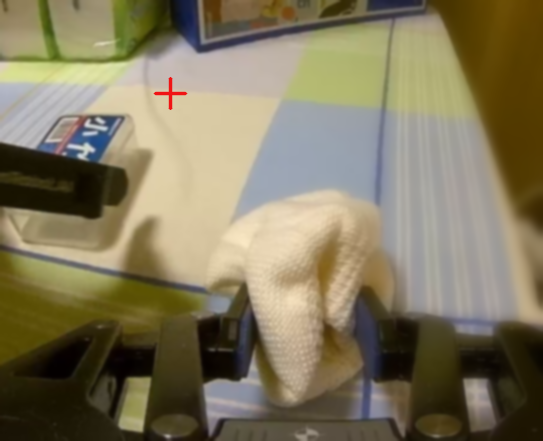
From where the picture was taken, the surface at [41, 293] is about 20.3 centimetres away.
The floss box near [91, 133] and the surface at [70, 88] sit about 13.6 centimetres from each other.
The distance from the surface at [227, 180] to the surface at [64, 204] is 12.1 centimetres.
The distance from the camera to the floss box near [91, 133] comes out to 24.1 centimetres.
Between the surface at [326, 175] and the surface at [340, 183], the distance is 1.0 centimetres.
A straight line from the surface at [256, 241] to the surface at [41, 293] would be 13.8 centimetres long.
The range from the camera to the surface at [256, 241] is 12.8 centimetres.
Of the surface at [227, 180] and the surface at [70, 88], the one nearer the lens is the surface at [227, 180].
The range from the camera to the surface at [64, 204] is 15.2 centimetres.
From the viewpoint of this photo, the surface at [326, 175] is 26.2 centimetres away.
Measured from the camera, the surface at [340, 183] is 25.7 centimetres away.
